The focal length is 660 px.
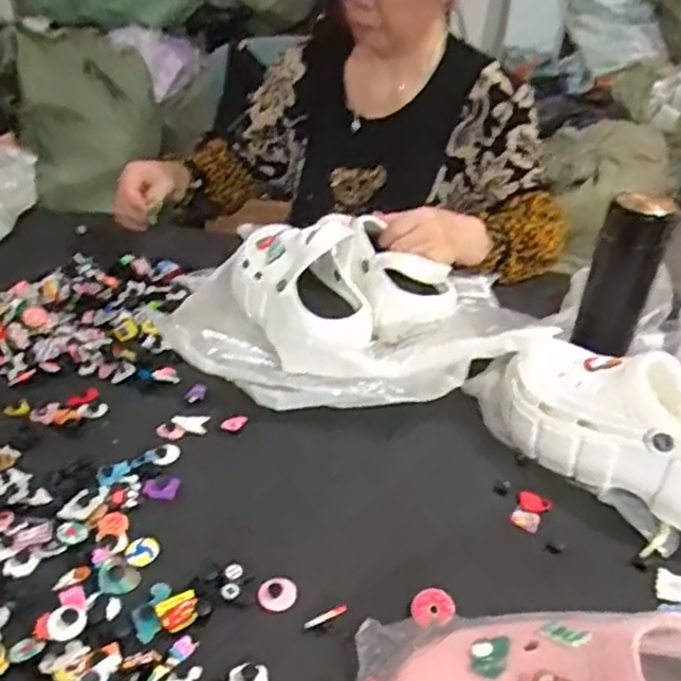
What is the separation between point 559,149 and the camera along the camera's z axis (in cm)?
254.5

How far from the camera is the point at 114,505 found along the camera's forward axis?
53.6cm

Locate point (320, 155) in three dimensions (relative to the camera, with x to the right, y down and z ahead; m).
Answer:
(-0.033, -0.303, 1.094)

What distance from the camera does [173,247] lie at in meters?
1.07

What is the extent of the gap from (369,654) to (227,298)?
46.5 centimetres

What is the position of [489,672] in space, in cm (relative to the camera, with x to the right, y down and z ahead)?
(8.1, 18.0, 35.4)

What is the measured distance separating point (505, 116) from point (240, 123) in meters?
0.44

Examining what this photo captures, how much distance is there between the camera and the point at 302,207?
115.5 centimetres

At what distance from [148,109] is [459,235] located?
208.3 centimetres

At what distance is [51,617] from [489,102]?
2.816ft

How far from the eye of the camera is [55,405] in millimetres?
646

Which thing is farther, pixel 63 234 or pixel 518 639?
pixel 63 234

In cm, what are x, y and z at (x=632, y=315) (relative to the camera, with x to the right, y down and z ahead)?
(30.3, -2.5, 69.0)

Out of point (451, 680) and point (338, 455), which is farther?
point (338, 455)

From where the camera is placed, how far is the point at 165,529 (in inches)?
20.60

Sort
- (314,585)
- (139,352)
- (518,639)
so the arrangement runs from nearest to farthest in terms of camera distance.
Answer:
(518,639), (314,585), (139,352)

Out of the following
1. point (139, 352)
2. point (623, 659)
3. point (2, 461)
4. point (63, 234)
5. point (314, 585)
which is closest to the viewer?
point (623, 659)

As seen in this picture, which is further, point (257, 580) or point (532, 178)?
point (532, 178)

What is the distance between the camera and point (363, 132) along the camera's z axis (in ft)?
3.42

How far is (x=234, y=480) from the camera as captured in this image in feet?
1.86

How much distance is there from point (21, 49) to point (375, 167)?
2030mm

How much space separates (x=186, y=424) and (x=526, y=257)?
0.51 metres

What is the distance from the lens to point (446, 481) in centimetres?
57.4
